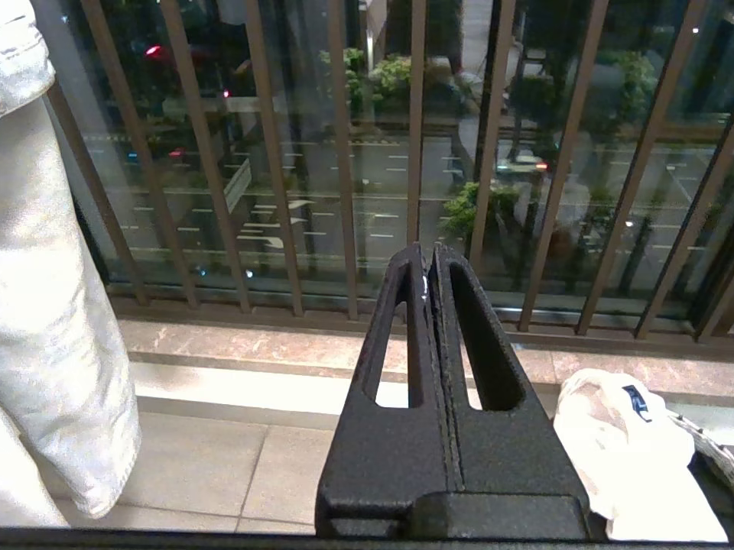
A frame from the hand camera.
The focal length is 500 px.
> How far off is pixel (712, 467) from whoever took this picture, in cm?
About 78.8 centimeters.
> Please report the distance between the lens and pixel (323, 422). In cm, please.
About 122.7 centimeters.
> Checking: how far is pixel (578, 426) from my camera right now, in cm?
About 82.4 centimeters.
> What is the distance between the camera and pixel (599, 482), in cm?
About 76.0 centimeters.
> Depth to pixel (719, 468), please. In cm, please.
About 78.4 centimeters.
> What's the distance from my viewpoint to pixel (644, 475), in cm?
About 76.6 centimeters.
